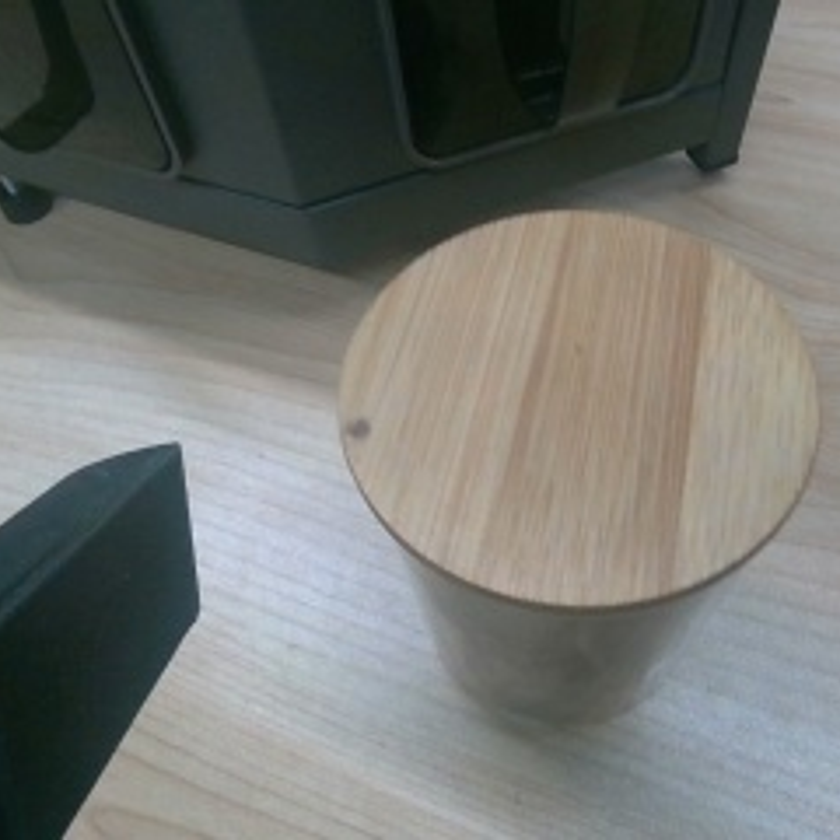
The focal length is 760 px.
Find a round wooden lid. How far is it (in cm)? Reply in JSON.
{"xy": [579, 400], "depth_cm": 9.6}
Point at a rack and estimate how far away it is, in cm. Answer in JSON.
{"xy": [264, 124], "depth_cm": 15.6}
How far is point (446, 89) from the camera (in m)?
0.161
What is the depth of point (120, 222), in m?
0.232
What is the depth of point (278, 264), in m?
0.218
